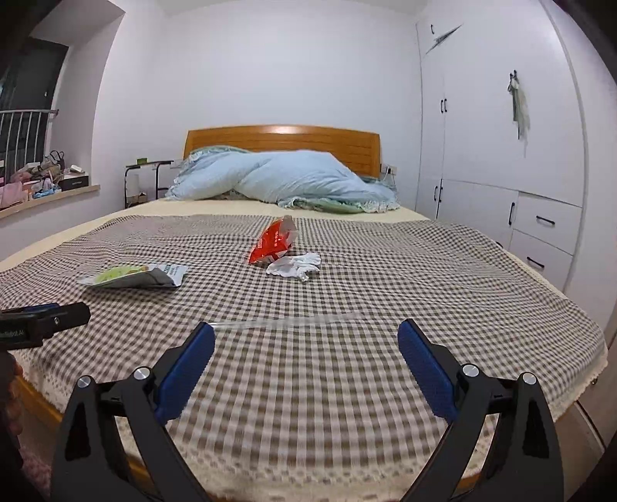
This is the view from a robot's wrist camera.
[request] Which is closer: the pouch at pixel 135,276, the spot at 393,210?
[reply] The pouch at pixel 135,276.
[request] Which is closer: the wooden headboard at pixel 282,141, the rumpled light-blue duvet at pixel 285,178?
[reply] The rumpled light-blue duvet.
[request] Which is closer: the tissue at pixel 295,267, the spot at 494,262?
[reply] The tissue at pixel 295,267.
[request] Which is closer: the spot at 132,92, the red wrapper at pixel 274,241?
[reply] The red wrapper at pixel 274,241.
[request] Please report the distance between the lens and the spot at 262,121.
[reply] 182.6 cm.
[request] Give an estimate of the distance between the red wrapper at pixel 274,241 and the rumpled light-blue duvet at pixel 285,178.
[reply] 83.5 cm.
